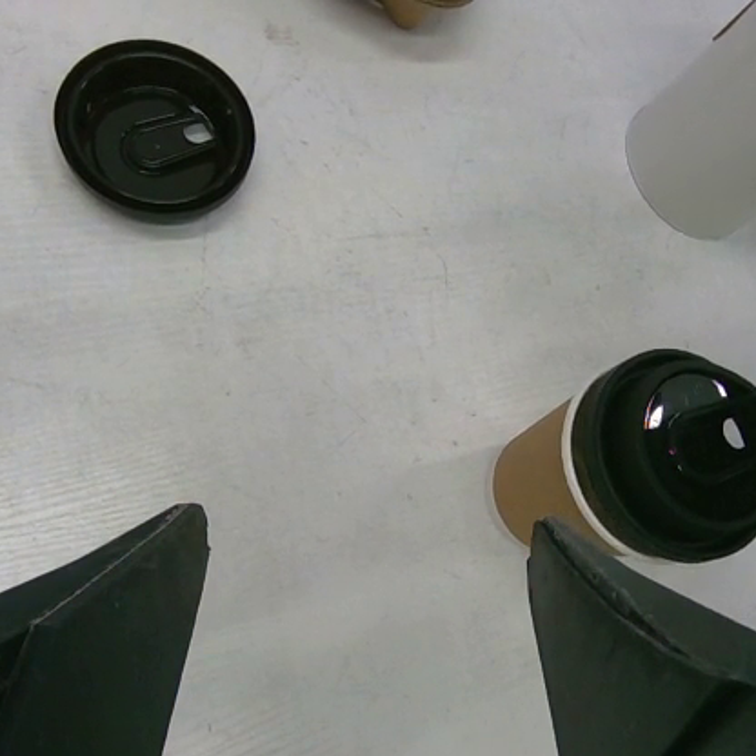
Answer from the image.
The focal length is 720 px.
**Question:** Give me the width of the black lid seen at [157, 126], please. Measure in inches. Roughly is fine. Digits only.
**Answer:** 4

